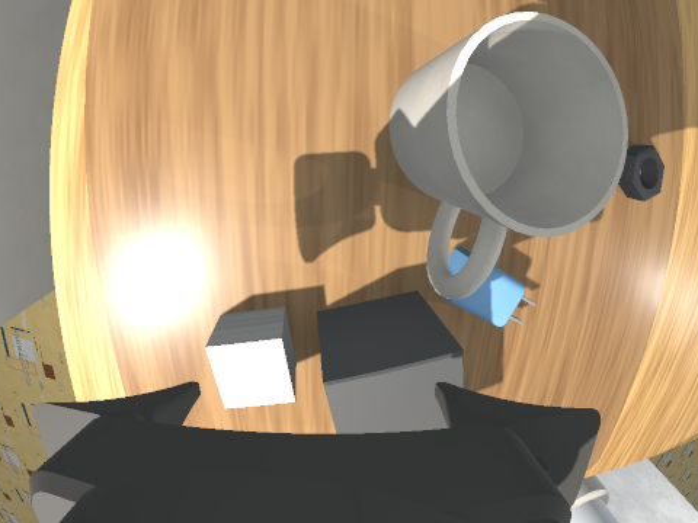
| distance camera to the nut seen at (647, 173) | 194 mm. |
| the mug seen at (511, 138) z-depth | 182 mm. |
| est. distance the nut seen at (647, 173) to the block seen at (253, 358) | 265 mm. |
